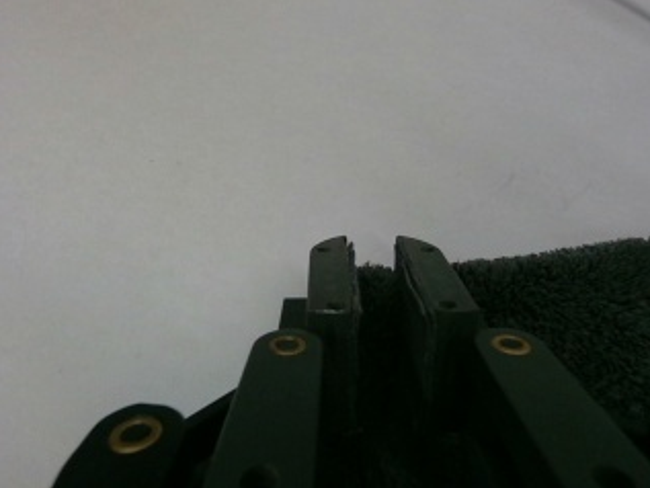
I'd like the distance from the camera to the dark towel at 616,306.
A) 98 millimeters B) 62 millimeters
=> A
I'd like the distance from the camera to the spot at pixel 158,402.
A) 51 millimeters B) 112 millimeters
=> B
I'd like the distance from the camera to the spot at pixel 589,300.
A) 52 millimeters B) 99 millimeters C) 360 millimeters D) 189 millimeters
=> B
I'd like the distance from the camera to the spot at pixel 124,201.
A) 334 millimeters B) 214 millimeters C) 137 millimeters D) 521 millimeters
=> C
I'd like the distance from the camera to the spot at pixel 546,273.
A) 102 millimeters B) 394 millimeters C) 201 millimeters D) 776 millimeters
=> A
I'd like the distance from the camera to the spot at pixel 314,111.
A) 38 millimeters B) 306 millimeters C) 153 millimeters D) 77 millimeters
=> C
